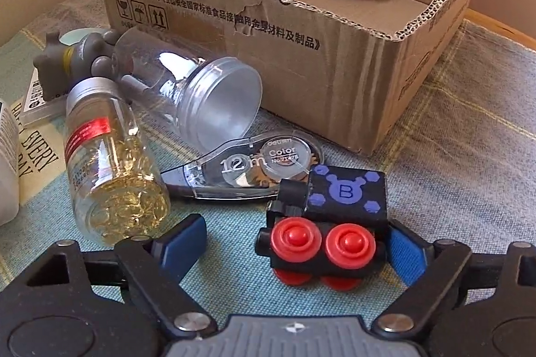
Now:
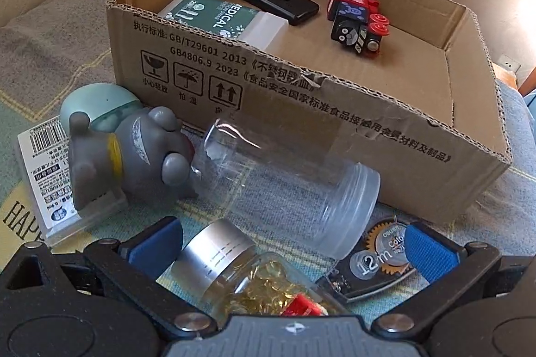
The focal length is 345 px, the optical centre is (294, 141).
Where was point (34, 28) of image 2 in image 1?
[78, 3]
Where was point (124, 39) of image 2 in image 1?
out of view
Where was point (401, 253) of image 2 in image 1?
[284, 166]
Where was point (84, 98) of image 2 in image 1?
[74, 32]
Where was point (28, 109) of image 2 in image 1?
hidden
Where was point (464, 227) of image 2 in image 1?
[407, 169]
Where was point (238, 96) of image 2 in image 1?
[164, 18]
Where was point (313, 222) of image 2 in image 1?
[173, 102]
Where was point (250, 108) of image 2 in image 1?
[173, 28]
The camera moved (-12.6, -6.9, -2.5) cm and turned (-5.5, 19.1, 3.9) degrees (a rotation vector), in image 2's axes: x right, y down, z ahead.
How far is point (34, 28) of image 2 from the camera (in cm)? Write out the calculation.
Match in image 1: (78, 3)
Lens distortion: too large to triangulate
Depth ≈ 23.7 cm
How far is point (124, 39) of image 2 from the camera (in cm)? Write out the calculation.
Match in image 1: out of view, so can't triangulate
Depth ≈ 18.3 cm
